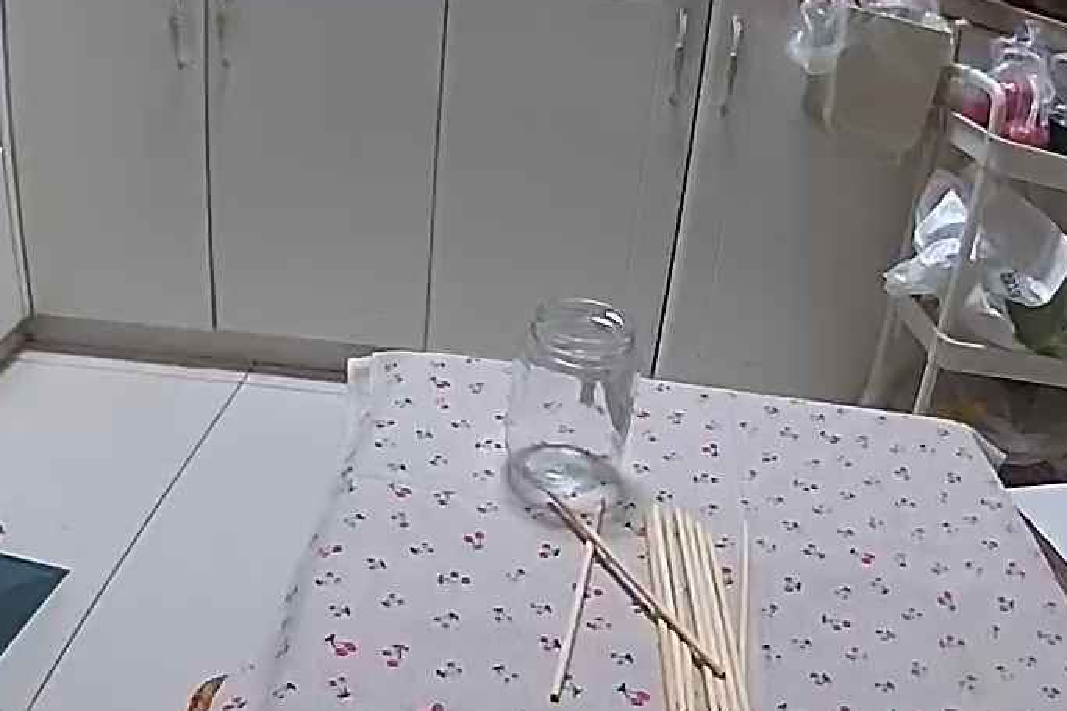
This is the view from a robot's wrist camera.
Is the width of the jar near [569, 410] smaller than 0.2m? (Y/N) Y
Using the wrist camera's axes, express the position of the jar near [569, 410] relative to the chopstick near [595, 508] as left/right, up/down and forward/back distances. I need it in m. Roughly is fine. 0.02m left, 0.07m up, 0.03m back
